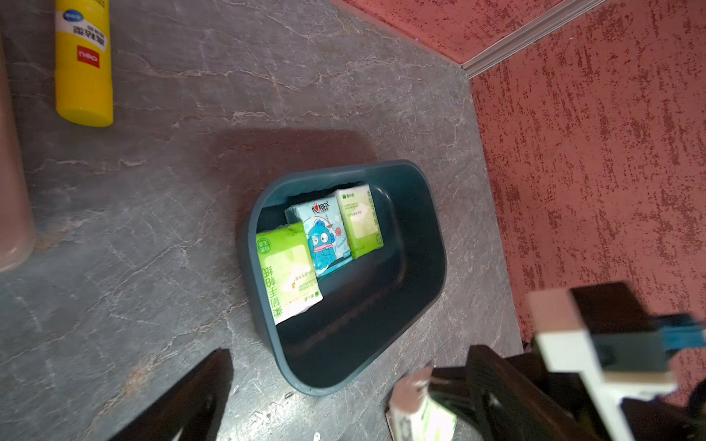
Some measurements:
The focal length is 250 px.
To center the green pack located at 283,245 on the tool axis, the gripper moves 2.2 inches left and 1.1 inches down.
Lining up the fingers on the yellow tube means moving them 6.5 inches left and 3.7 inches up.
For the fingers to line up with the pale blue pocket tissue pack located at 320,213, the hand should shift 1.2 inches left.
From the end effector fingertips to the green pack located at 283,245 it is 5.3 inches.
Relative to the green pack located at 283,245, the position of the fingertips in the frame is lower.
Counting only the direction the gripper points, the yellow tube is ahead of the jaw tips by 4.4 inches.
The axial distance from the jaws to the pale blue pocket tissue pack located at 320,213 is 6.3 inches.
